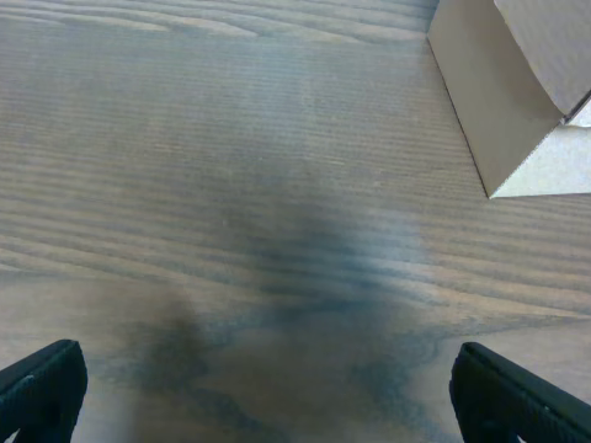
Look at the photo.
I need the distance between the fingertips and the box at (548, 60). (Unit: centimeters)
16.2 cm.

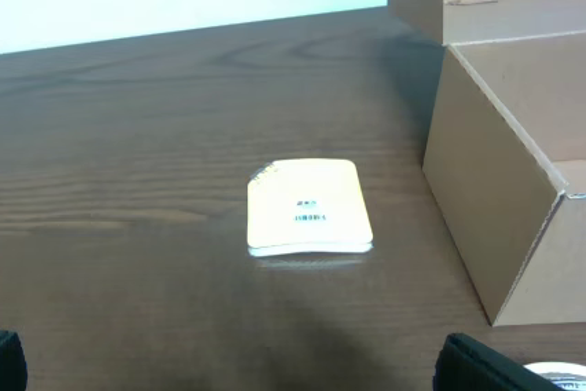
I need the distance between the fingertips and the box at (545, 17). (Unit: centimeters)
34.0 cm.

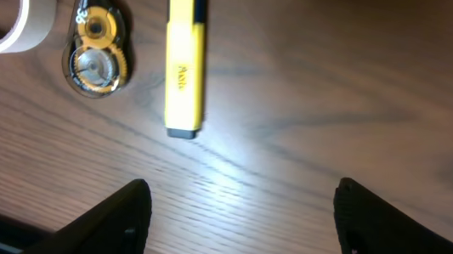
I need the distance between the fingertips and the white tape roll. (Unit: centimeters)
19.6 cm.

